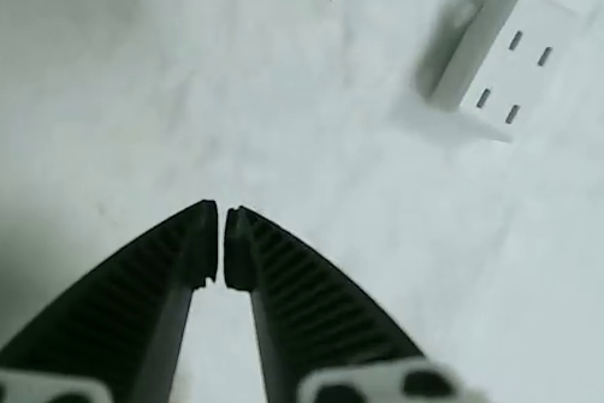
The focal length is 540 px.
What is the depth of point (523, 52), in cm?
18.4
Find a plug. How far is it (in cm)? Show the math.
Position in the image: (501, 70)
Edges: (466, 30), (553, 77)
Span in the image = √((553 − 466)² + (77 − 30)²) = 99 px
Physical span ≈ 3.3 cm
Distance = focal length × physical span ÷ span in the image = 540 × 3.3 ÷ 99 = 18.0 cm
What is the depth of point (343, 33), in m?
0.20
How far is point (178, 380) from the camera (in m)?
0.22
